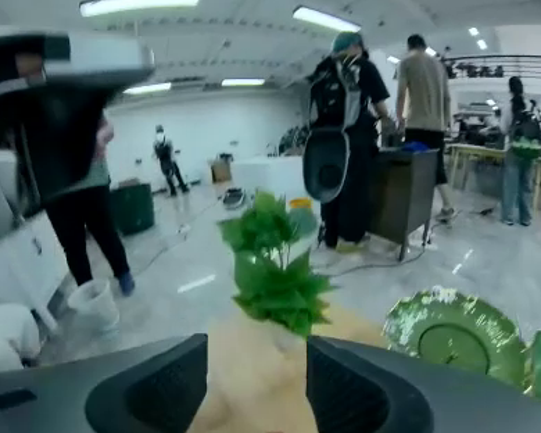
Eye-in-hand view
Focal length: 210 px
Looking through the camera, the surface at column 405, row 213 is about 1246 millimeters away.
The scene depth at the surface at column 372, row 318 is 945 millimeters.
The camera sees the surface at column 74, row 299 at a depth of 882 millimeters.
The surface at column 114, row 310 appears at a camera distance of 1019 millimeters.
Between the surface at column 427, row 275 and the surface at column 205, row 206, the more distant from the lens is the surface at column 205, row 206.
The distance between the camera and the surface at column 425, row 183 comes out to 1273 millimeters.
The vector from the surface at column 114, row 310 to the surface at column 427, row 275 has a length of 2004 millimeters.
The segment joining the surface at column 425, row 183 and the surface at column 405, row 213 has a length of 272 millimeters.
